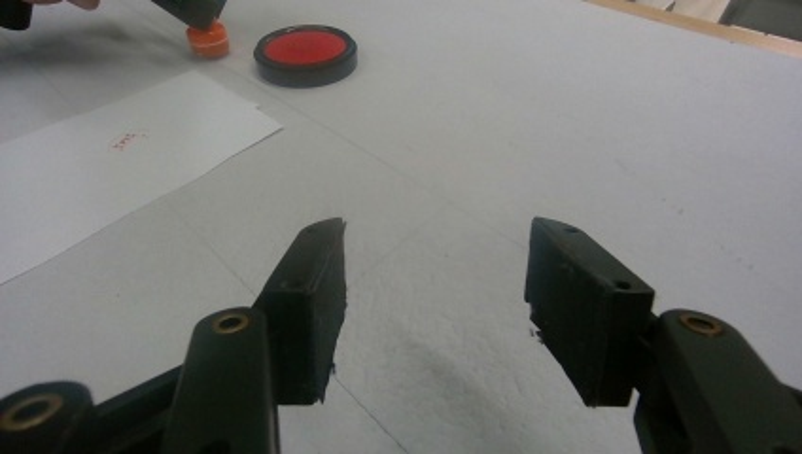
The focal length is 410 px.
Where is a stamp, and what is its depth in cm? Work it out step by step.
Position in the image: (205, 38)
Opposite edges: (190, 45), (227, 37)
Apparent size = √((227 − 190)² + (45 − 37)²) = 38 px
Real size ≈ 2.5 cm
Distance = focal length × real size / apparent size = 410 × 2.5 / 38 = 27.0 cm
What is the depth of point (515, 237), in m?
0.179
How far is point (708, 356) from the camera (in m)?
0.057
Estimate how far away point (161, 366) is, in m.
0.139
